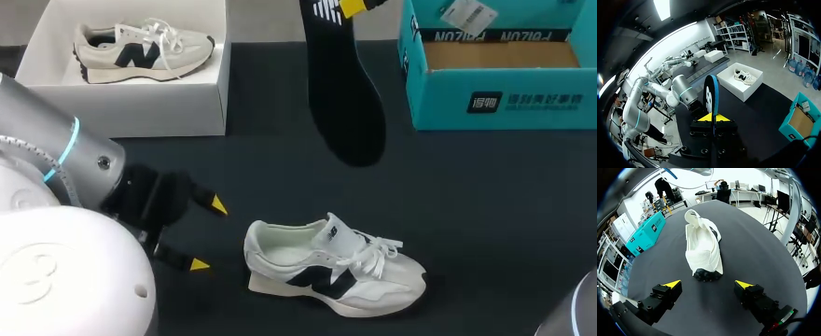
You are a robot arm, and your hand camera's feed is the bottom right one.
- estimated depth of point (735, 237): 29.1 centimetres
- point (695, 191) distance to camera: 214.4 centimetres
- straight-line distance point (674, 222) to point (645, 257): 37.6 centimetres
- point-to-point distance point (735, 237)–point (695, 191): 310.8 centimetres
